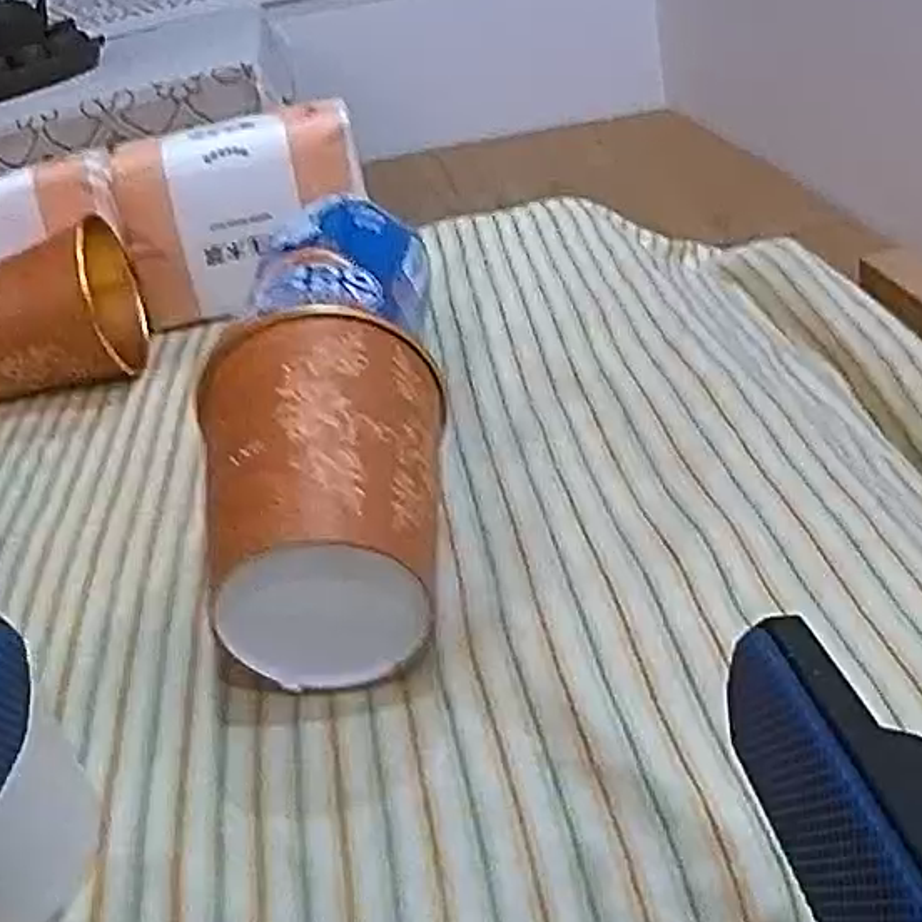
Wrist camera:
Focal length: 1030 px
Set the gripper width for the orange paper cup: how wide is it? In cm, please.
About 5.8 centimeters across.
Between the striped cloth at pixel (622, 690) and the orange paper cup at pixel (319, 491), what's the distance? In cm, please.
They're about 8.6 centimeters apart.
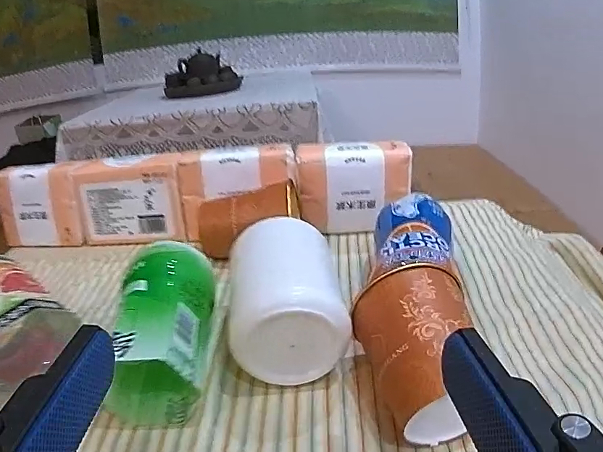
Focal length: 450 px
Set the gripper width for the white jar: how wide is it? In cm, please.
About 6.9 centimeters across.
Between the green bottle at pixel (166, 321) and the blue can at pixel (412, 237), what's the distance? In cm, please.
They're about 17.3 centimeters apart.
